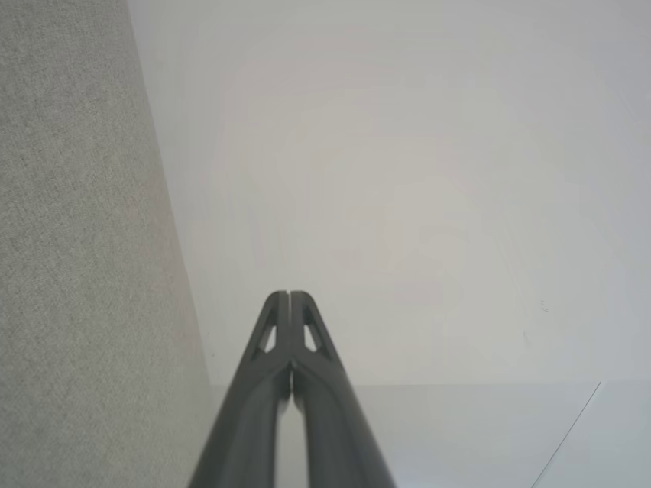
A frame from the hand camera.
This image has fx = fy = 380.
**Depth estimate for point (22, 147), please. I need it in metres. Return JSON.**
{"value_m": 0.168}

**What's the camera depth reading for point (92, 180), in metres? Return JSON.**
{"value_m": 0.227}

**Say whether point (73, 324) is located less than 0.08 meters from the camera that shot this. Return JSON.**
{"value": false}

**Find the real distance, not the image one, between point (25, 148) and point (140, 380). I need it in metres. Return JSON.**
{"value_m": 0.201}

**camera to point (6, 130) longer than camera to point (140, 380)? Return JSON.**
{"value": false}

**point (25, 148) further from lens than point (92, 79)
Return JSON.**
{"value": false}

